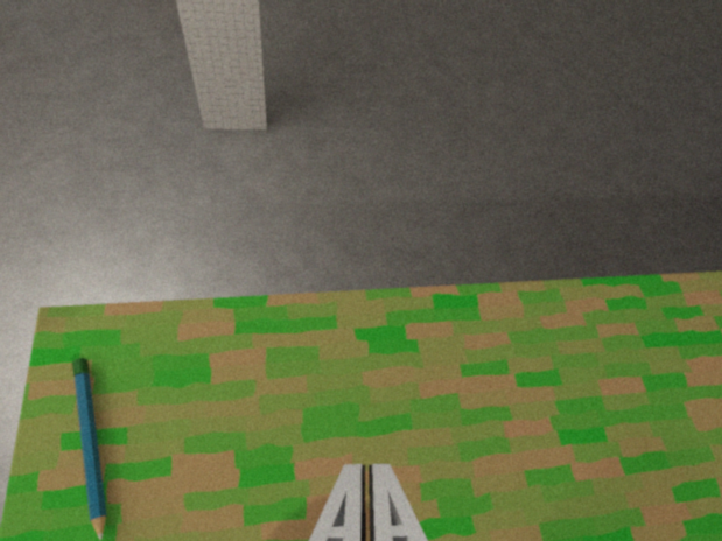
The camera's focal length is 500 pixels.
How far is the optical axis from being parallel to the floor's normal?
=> 28°
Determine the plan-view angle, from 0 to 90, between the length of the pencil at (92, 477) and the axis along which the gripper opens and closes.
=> 72°
